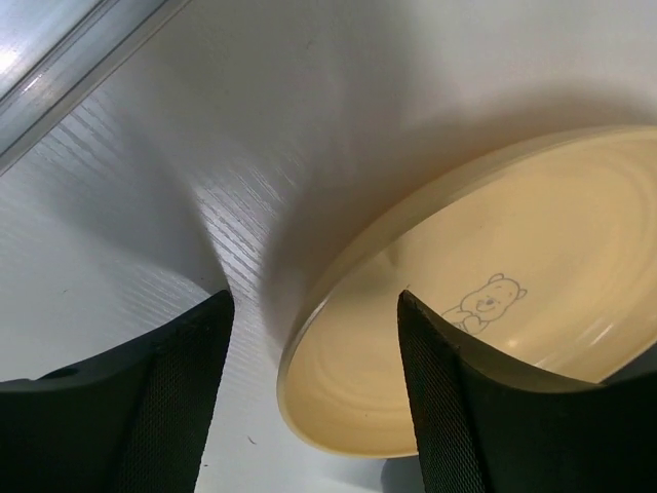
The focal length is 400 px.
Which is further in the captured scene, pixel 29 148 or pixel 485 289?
pixel 485 289

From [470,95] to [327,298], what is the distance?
78mm

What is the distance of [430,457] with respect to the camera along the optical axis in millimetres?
100

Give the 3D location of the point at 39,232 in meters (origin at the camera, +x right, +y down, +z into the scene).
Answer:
(-0.083, -0.005, 0.115)

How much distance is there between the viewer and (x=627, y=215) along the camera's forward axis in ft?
0.535

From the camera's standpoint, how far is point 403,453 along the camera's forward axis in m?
0.218

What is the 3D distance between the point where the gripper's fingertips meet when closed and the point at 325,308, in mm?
8

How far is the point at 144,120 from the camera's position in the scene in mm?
101

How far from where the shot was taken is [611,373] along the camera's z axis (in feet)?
0.714

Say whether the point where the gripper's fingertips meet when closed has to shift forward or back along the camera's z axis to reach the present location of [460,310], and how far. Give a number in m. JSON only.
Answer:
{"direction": "forward", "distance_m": 0.033}

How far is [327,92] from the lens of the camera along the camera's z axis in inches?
4.23

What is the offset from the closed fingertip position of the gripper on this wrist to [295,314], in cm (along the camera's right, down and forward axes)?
(-0.8, 1.0, 1.5)

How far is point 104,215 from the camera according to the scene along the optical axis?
0.116 metres

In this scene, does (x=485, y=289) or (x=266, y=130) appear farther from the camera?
(x=485, y=289)

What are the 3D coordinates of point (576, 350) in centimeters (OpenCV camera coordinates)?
(13.6, 5.5, 21.9)

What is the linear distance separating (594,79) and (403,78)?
0.064 meters

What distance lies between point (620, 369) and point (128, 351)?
0.848ft

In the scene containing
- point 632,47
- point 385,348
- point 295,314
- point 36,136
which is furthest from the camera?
point 385,348

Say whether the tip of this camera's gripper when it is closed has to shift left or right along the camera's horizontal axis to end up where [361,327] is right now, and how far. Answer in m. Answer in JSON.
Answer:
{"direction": "right", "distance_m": 0.020}

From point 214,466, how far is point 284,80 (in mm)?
229

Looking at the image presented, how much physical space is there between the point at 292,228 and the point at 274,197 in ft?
0.046

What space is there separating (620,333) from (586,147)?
13.7cm

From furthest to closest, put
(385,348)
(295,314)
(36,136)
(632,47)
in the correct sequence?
(385,348), (295,314), (632,47), (36,136)

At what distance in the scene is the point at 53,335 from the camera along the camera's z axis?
0.142 metres

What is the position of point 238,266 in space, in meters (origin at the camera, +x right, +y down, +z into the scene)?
(-0.031, 0.006, 0.140)

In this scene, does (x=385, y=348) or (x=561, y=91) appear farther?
(x=385, y=348)

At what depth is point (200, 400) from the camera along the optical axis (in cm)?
11.2
